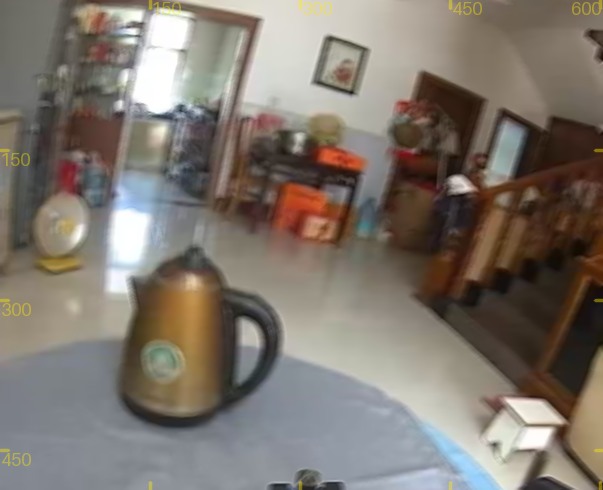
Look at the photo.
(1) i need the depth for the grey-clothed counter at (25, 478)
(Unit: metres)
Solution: 0.43
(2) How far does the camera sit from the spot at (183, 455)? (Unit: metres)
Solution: 0.55
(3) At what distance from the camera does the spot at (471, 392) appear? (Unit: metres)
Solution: 2.33
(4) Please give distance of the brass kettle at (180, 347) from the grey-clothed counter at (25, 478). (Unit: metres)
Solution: 0.26
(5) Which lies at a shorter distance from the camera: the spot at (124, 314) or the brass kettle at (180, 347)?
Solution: brass kettle at (180, 347)
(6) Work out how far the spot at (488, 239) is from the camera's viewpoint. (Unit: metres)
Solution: 3.33
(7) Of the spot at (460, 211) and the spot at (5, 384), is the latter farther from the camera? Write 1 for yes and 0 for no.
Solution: 0
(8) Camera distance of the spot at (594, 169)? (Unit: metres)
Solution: 3.42
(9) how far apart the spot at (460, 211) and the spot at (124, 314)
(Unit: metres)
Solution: 2.36
